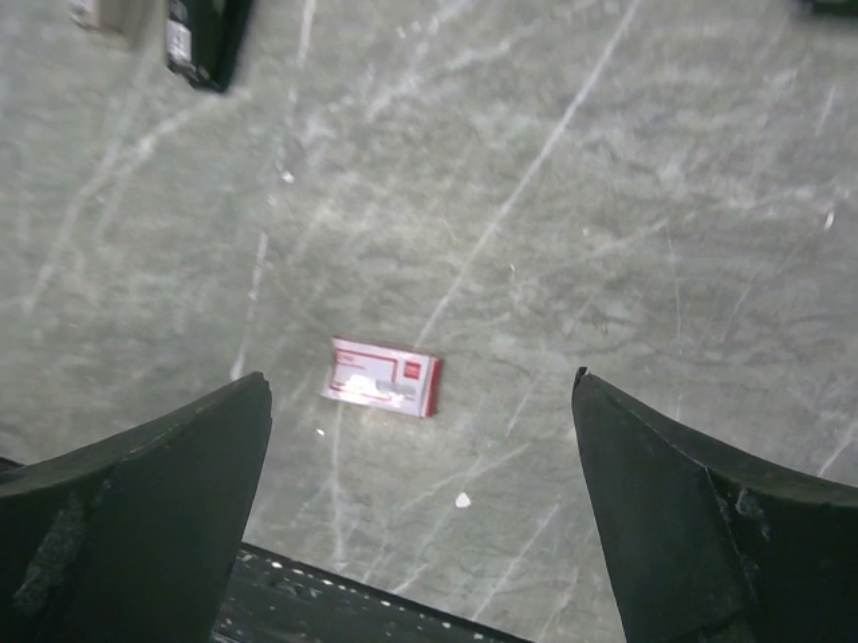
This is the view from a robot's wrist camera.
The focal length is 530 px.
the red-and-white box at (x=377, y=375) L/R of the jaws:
Left.
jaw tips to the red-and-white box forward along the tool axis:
10.4 centimeters.
